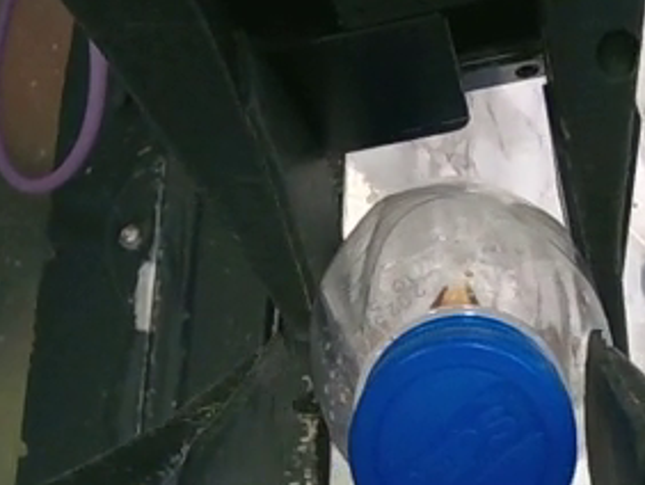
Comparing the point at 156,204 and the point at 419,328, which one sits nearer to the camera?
the point at 419,328

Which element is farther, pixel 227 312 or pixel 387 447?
pixel 227 312

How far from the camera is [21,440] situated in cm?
48.0

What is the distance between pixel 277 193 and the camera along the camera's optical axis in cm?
17.5

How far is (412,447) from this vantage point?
0.373 ft

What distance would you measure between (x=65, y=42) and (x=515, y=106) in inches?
10.14

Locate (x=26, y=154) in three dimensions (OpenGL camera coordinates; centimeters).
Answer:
(-15.9, 4.8, -52.2)

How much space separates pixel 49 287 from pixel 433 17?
361mm

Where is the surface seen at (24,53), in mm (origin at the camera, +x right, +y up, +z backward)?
(-165, 106, -539)

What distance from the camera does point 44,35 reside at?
0.539 metres

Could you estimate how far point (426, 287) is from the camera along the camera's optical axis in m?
0.151

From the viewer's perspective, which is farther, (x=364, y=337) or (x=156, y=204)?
(x=156, y=204)

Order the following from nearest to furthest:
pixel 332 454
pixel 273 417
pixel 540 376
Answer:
1. pixel 540 376
2. pixel 273 417
3. pixel 332 454

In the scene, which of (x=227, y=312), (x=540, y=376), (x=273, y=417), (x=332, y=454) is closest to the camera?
(x=540, y=376)

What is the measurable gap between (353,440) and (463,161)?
355 millimetres

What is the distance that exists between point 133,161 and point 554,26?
1.240 feet

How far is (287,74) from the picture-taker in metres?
0.197

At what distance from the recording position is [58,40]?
53.7 cm

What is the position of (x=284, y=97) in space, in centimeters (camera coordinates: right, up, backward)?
(-0.7, 3.1, -19.5)

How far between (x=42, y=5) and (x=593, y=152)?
451mm

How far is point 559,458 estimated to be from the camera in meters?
0.112

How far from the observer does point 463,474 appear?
11.3cm

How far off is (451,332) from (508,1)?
3.94 inches
